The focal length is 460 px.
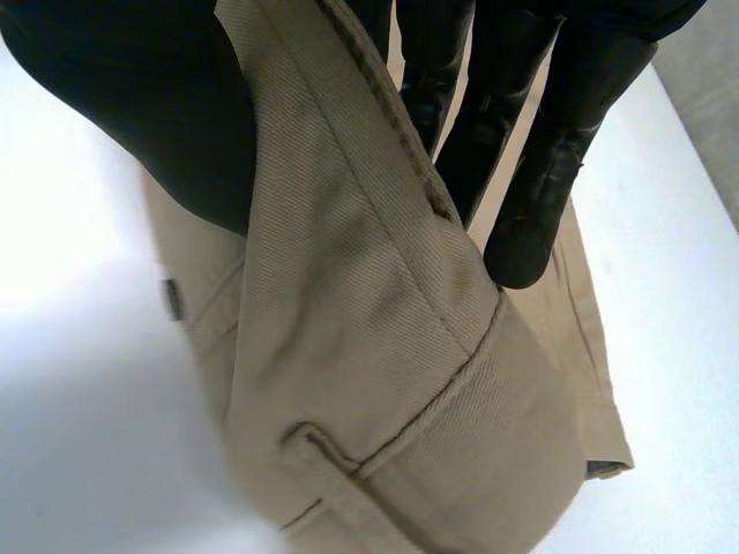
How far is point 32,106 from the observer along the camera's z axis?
8.19 inches

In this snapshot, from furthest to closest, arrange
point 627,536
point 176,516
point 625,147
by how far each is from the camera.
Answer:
point 625,147 > point 627,536 > point 176,516

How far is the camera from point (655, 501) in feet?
1.117

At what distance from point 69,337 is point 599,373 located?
0.348 meters

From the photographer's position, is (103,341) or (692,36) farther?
(692,36)

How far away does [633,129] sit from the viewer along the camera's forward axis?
1.771 ft

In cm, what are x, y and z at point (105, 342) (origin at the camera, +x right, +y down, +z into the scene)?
(-11.2, 3.0, 19.6)

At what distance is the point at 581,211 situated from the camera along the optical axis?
411 mm

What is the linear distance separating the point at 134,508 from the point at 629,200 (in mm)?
495

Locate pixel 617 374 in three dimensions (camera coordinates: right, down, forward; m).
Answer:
(0.201, 0.081, 0.360)

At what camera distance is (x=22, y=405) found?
0.589 ft

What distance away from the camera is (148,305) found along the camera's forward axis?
0.205 metres

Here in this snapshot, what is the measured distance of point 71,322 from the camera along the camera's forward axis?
0.193m

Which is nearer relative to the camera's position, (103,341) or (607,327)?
(103,341)

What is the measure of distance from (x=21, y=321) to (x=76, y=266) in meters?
0.030

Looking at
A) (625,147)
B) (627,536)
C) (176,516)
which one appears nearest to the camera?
(176,516)

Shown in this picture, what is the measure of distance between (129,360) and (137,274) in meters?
0.039

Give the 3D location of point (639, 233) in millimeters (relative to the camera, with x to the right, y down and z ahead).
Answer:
(274, -40, 452)

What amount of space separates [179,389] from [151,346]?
0.074 ft

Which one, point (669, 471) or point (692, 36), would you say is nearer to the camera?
point (669, 471)

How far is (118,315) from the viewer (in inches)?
7.87

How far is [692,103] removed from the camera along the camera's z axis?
626 mm
